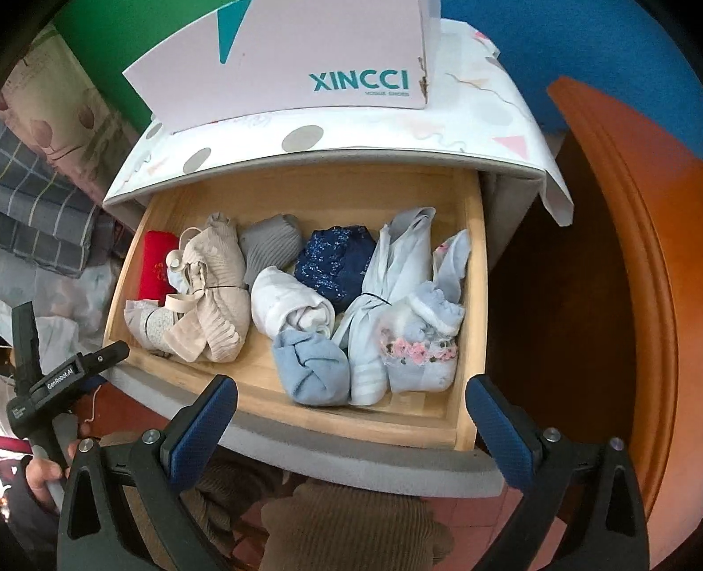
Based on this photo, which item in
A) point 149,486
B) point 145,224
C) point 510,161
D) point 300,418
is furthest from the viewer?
point 145,224

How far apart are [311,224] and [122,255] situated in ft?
2.875

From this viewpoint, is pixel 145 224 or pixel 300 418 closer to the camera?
pixel 300 418

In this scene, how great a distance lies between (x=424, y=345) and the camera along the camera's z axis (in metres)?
0.204

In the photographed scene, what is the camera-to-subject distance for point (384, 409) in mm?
231

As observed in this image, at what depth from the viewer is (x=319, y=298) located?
0.795ft

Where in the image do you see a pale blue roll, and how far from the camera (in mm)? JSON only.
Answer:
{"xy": [393, 280], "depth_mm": 232}

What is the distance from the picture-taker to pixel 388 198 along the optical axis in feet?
1.031

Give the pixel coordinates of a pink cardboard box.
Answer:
[287,54]

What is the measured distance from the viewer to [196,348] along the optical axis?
23.3 cm

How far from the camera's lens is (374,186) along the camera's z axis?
324 mm

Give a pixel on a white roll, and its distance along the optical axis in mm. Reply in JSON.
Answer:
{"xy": [291, 303], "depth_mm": 234}

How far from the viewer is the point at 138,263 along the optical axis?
292mm

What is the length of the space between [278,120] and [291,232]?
11.6 centimetres

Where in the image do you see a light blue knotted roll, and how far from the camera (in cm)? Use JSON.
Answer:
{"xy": [309, 369], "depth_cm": 20.6}

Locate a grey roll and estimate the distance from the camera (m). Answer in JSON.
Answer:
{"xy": [269, 245], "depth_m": 0.271}

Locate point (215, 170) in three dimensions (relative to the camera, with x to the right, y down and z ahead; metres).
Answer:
(-0.109, -0.094, 0.187)

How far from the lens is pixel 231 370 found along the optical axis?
0.277 meters

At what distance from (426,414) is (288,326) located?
0.148 metres

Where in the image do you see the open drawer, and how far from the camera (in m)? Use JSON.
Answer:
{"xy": [473, 280], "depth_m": 0.195}

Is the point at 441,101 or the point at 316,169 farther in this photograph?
the point at 316,169

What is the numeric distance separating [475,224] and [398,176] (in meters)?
0.149

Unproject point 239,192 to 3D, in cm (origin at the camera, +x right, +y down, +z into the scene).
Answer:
(-16.6, -14.2, 36.9)
